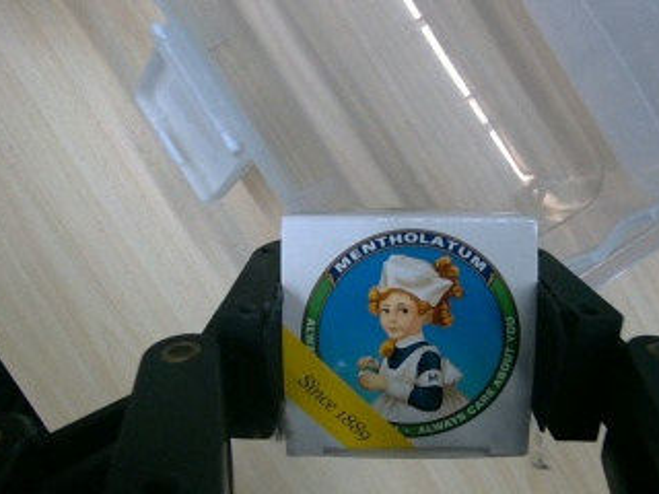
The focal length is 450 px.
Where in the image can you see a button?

not in frame

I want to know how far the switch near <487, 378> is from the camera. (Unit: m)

no switch visible

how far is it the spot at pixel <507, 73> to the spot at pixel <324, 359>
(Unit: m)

0.266

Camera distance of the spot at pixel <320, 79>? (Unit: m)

0.284

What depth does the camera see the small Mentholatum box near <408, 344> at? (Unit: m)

0.080

